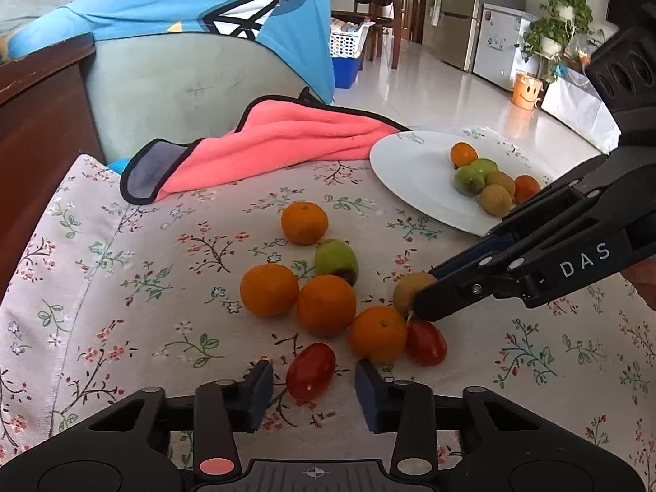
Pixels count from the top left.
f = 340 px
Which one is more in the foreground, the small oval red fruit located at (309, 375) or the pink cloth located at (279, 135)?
The small oval red fruit
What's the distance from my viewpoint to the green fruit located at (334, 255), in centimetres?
Approximately 19.8 centimetres
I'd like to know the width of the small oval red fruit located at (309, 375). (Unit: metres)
Approximately 0.030 metres
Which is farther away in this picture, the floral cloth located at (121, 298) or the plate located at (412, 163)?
The plate
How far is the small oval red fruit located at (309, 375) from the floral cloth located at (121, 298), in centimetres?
Approximately 14.2 centimetres
